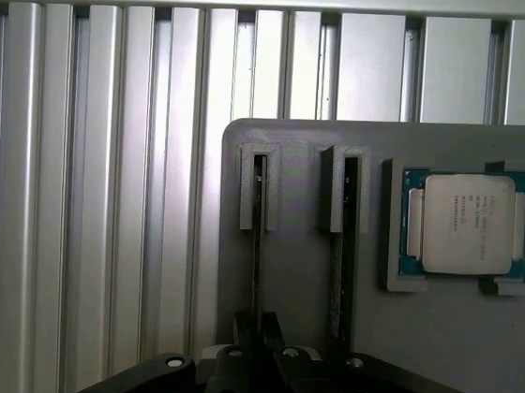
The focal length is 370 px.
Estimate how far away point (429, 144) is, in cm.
16.5
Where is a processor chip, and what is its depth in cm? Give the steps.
Pixel: (459, 224)
Edges: (465, 274), (470, 174)
Span in pixels = √((470 − 465)² + (274 − 174)²) = 100 px
Real span ≈ 4.2 cm
Distance from the camera = focal length × real span / span in pixels = 370 × 4.2 / 100 = 15.5 cm
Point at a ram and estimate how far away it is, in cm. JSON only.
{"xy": [256, 252], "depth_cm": 15.8}
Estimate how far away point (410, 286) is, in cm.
15.7
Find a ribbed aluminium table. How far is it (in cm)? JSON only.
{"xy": [65, 218], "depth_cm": 18.1}
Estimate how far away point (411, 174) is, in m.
0.156
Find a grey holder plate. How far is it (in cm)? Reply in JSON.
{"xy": [300, 293], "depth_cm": 16.9}
